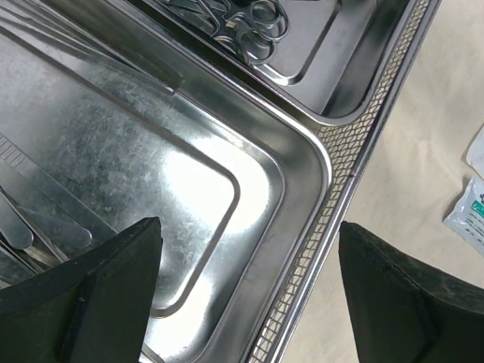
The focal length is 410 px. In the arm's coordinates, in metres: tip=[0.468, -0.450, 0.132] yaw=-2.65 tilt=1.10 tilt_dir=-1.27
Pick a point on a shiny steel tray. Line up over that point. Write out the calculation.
Shiny steel tray: at (174, 149)
Where the gripper would land: (193, 239)
Offset right in the image ≈ -0.014 m
Offset up in the image ≈ 0.052 m
Image right, in the arm's axes = (cos(yaw), sin(yaw)) = (cos(-2.65), sin(-2.65)) = (-0.882, -0.472)
Image up, in the arm's axes = (-sin(yaw), cos(yaw)) = (0.472, -0.882)
Move = offset right × image right + offset up × image up = -0.014 × (-0.882, -0.472) + 0.052 × (0.472, -0.882) = (0.037, -0.039) m
New position = tip + move = (0.468, -0.450) + (0.037, -0.039) = (0.505, -0.489) m
Distance to move = √(0.037² + (-0.039)²) = 0.054 m
Lined up before moving (within 0.02 m)? 0.054 ≥ 0.02, so no
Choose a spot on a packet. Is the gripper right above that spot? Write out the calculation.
Packet: at (482, 219)
Where the gripper would land: (193, 239)
Offset right in the image ≈ 0.235 m
Offset up in the image ≈ 0.021 m
Image right, in the arm's axes = (cos(yaw), sin(yaw)) = (cos(-2.65), sin(-2.65)) = (-0.882, -0.472)
Image up, in the arm's axes = (-sin(yaw), cos(yaw)) = (0.472, -0.882)
Move = offset right × image right + offset up × image up = 0.235 × (-0.882, -0.472) + 0.021 × (0.472, -0.882) = (-0.197, -0.129) m
New position = tip + move = (0.468, -0.450) + (-0.197, -0.129) = (0.271, -0.579) m
Distance to move = √((-0.197)² + (-0.129)²) = 0.235 m
Lined up (within 0.02 m)? 0.235 ≥ 0.02, so no
